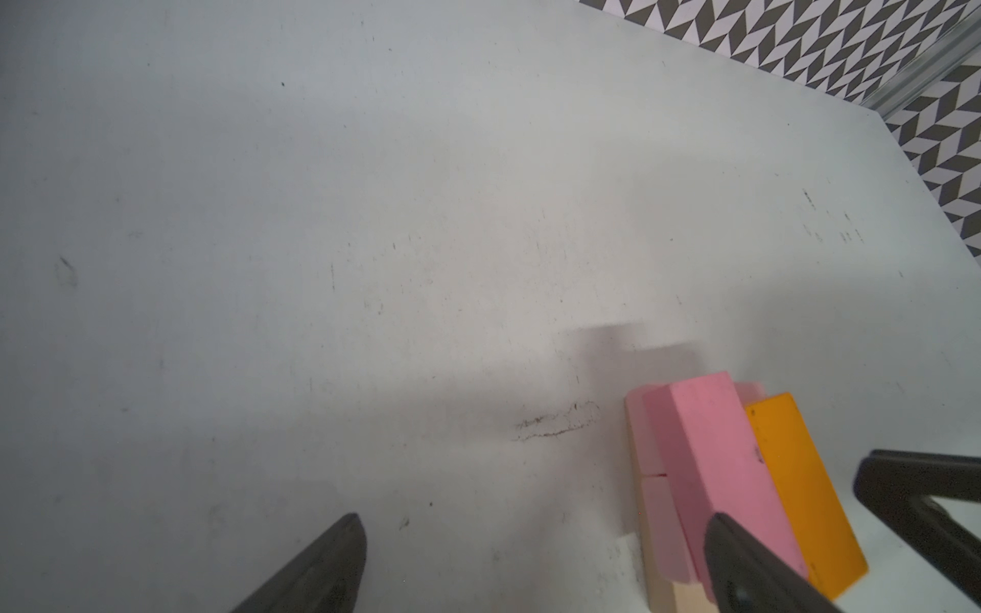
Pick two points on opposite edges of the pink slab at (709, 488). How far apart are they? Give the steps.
Physical size ≈ 3.2 cm
Opposite edges: (674, 500), (768, 470)
Size in the image = sqrt((768 - 674)^2 + (500 - 470)^2) = 99 px
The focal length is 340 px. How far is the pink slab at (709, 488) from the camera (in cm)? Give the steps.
Depth = focal length * physical size / size in the image = 340 * 3.2 / 99 = 11.0 cm
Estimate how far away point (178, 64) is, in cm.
13.0
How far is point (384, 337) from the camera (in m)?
0.121
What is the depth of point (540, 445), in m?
0.129
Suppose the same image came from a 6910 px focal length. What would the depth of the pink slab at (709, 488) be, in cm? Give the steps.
Depth = focal length * physical size / size in the image = 6910 * 3.2 / 99 = 223.4 cm
